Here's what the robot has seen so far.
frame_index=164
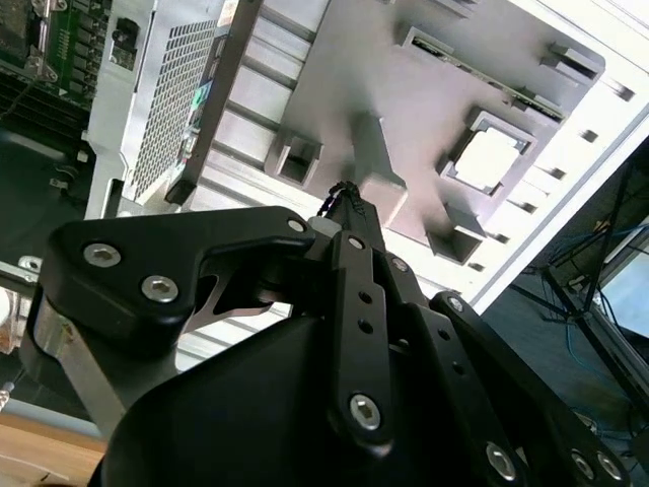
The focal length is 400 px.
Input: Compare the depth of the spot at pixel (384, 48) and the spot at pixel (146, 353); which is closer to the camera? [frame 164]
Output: The spot at pixel (146, 353)
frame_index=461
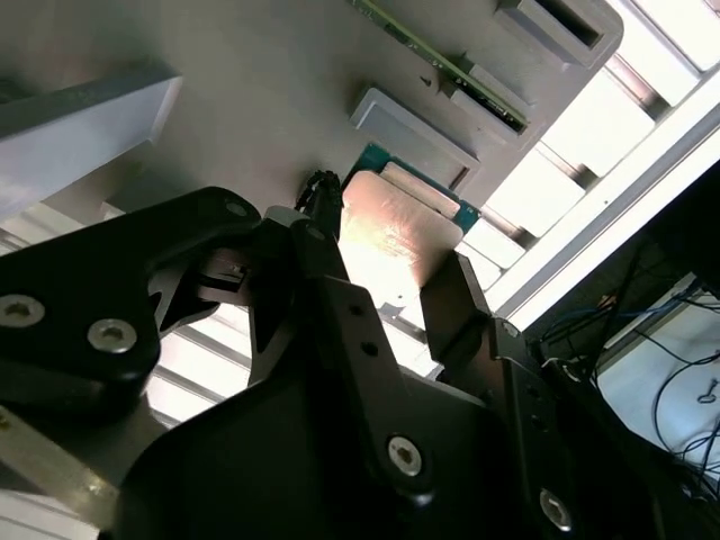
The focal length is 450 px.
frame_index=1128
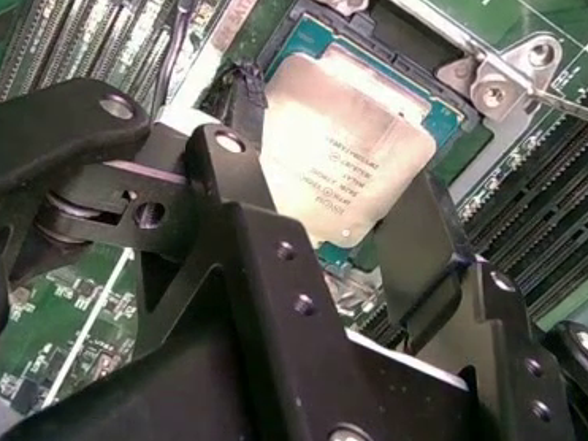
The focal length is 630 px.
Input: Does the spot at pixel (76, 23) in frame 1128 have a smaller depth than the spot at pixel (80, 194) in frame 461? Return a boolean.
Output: True
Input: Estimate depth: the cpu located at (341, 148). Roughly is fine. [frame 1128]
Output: 15 cm
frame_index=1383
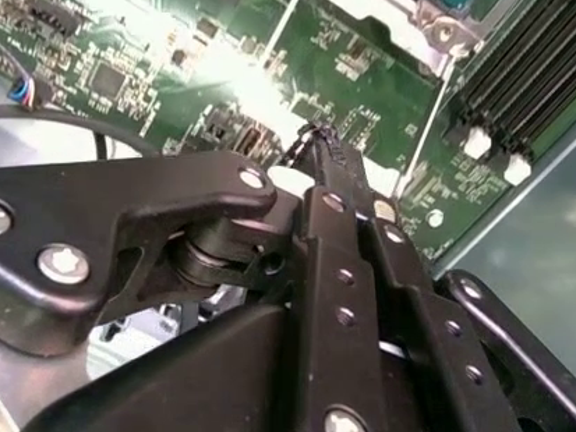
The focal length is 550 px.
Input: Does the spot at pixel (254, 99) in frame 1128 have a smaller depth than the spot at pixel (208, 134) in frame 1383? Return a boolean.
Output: True
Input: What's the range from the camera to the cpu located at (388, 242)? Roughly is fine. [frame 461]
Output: 15 cm
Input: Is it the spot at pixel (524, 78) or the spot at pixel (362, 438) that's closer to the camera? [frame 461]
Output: The spot at pixel (362, 438)
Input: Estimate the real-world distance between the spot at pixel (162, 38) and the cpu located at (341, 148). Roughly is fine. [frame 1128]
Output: 5 cm
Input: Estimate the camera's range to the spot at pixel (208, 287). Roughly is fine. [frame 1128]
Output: 9 cm
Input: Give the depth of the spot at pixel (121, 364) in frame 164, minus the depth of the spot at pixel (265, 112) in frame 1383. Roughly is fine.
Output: -15 cm
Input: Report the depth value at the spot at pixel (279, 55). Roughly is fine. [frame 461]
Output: 18 cm
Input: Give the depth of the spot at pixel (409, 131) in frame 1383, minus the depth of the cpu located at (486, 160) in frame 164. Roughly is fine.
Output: -12 cm
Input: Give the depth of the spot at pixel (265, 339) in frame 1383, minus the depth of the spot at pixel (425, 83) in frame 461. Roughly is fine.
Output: -10 cm
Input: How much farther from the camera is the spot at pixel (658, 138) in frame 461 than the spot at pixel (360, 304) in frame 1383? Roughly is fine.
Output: 11 cm
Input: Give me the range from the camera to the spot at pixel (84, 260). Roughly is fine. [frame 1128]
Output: 18 cm
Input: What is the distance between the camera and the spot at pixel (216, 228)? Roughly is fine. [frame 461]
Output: 10 cm
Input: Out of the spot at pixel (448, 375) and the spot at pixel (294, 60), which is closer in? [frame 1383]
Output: The spot at pixel (448, 375)
